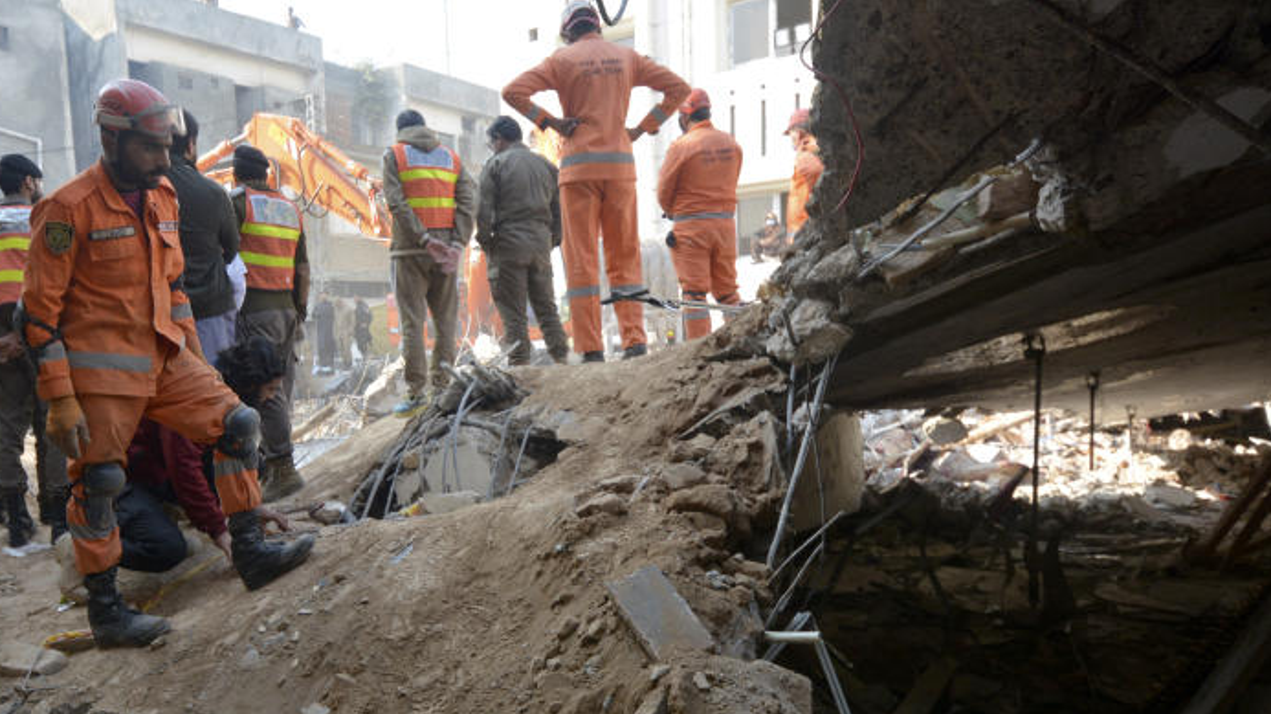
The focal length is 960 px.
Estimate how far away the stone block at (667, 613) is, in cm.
291.2
